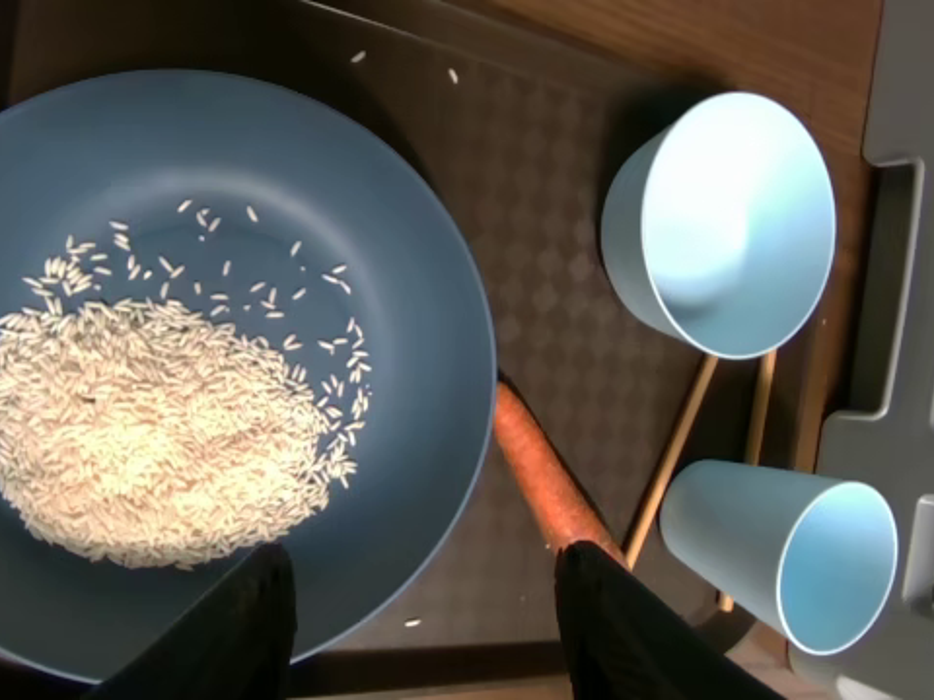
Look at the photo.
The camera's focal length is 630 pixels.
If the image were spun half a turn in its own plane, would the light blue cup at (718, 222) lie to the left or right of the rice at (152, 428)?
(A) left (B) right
A
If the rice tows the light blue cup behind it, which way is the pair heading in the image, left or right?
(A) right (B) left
B
